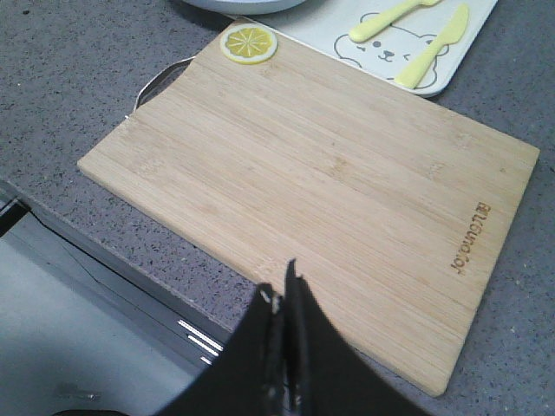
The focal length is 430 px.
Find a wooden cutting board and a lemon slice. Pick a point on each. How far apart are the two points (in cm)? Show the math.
Wooden cutting board: at (276, 160), depth ≈ 37.0 cm
Lemon slice: at (247, 42), depth ≈ 44.1 cm
Difference in the image plane ≈ 13.1 cm
Depth difference = 44.1 − 37.0 = 7.1 cm
Total distance = √(difference in the image plane² + depth difference²) = √(13.1² + 7.1²) = 14.9 cm
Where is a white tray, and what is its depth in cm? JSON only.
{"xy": [318, 23], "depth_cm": 48.9}
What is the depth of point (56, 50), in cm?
45.4
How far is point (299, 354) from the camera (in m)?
0.080
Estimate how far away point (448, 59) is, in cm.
46.0
